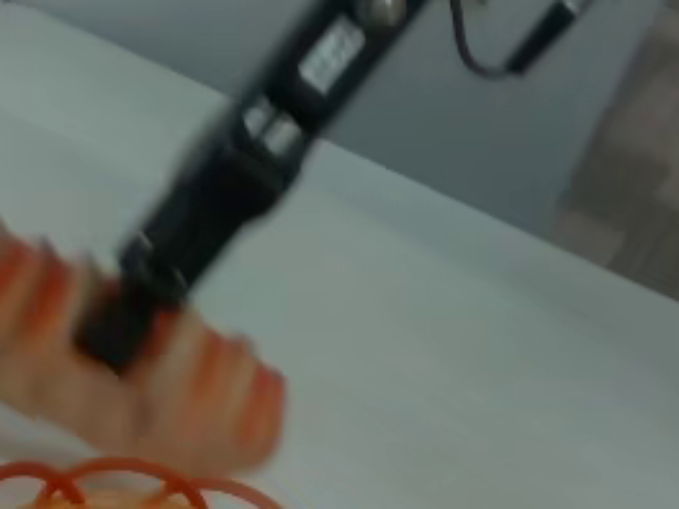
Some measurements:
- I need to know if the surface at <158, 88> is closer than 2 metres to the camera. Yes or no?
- Yes
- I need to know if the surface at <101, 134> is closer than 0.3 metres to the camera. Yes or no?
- No
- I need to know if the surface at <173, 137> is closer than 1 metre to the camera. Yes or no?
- Yes
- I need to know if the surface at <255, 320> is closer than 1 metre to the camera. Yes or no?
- Yes
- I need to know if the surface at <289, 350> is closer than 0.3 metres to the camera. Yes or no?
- No
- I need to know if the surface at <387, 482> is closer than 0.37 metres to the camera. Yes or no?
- No
